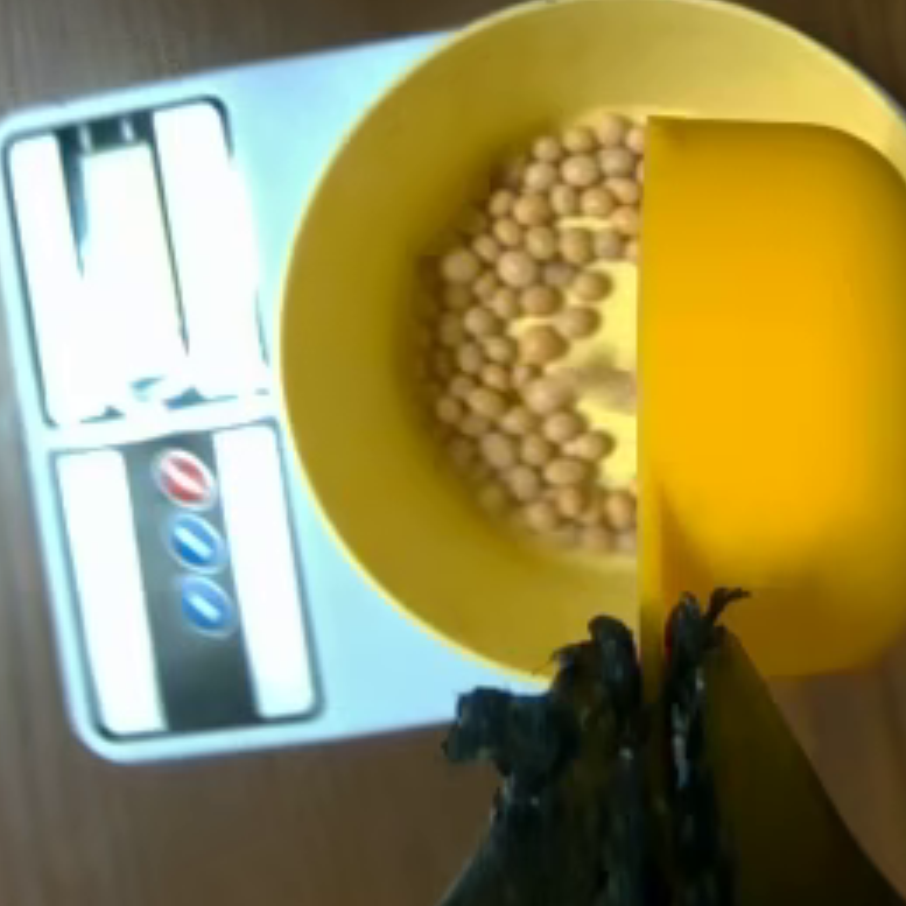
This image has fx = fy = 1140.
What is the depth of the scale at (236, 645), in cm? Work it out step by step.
Real size: about 15.0 cm
Edges: (208, 75), (310, 739)
Apparent size = sqrt((310 - 208)^2 + (739 - 75)^2) = 672 px
Depth = focal length * real size / apparent size = 1140 * 15.0 / 672 = 25.4 cm
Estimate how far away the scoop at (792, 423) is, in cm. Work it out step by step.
Real size: about 6.0 cm
Edges: (792, 124), (792, 673)
Apparent size = 673 - 124 = 549 px
Depth = focal length * real size / apparent size = 1140 * 6.0 / 549 = 12.5 cm
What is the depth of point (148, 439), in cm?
25.6
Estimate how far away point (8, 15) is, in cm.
27.3
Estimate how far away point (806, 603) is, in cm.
11.5
